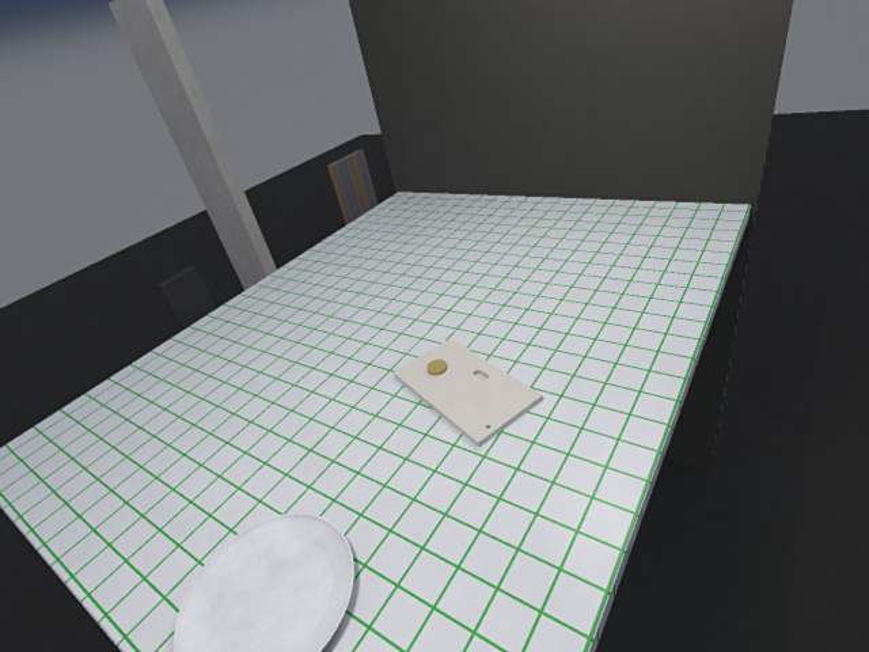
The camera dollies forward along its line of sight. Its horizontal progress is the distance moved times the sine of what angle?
57 degrees

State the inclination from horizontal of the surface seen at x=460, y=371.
0 degrees

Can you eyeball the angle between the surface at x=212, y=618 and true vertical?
88 degrees

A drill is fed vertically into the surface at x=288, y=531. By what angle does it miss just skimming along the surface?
70 degrees

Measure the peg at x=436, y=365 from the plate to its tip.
6 mm

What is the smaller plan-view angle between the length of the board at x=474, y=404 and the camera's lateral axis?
54 degrees

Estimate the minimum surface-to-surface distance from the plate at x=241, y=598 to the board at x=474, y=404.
191 mm

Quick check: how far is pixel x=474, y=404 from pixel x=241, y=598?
351 mm

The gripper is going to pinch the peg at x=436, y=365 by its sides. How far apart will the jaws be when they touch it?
31 mm

